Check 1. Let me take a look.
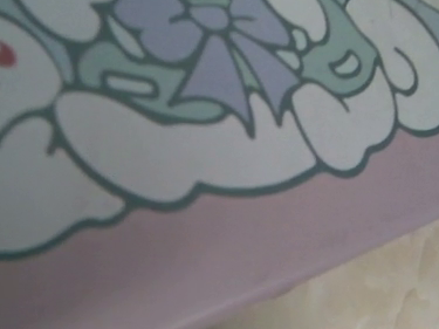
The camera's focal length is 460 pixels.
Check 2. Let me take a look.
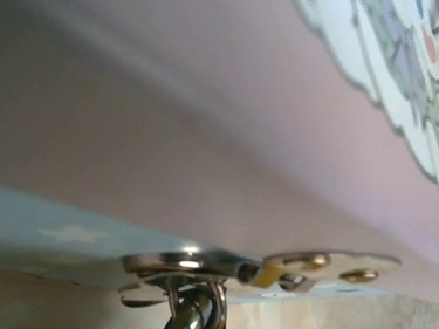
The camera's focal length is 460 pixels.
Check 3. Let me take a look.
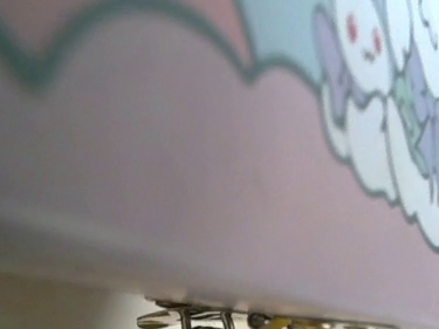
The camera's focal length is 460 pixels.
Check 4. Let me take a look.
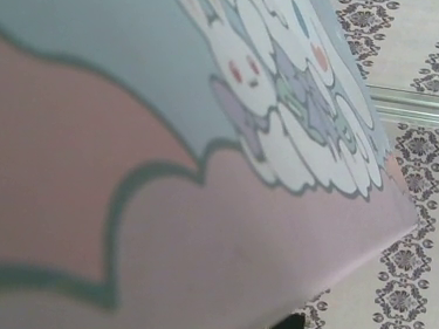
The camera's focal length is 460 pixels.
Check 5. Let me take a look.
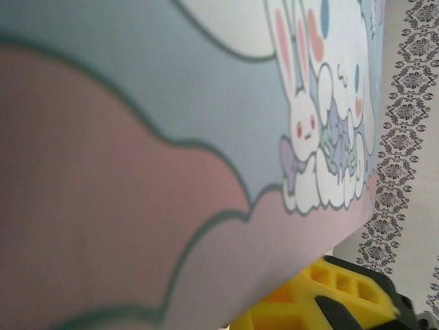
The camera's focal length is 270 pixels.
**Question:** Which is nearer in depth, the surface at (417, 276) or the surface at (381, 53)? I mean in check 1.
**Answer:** the surface at (381, 53)

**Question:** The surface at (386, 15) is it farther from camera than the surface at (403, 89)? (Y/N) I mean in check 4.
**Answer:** N

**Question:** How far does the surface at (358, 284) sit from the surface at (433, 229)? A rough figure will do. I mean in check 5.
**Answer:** 20 inches

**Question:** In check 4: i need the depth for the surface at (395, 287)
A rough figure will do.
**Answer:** 26 inches

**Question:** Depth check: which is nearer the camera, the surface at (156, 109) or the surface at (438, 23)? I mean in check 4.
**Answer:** the surface at (156, 109)

